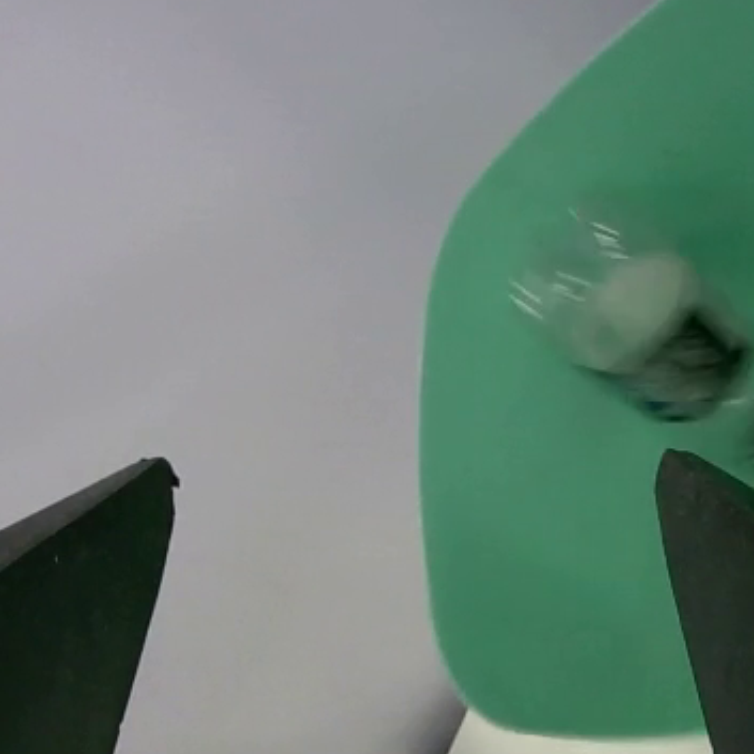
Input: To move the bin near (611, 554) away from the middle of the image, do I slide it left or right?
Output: right
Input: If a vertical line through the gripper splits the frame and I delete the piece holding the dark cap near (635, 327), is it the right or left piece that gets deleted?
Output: right
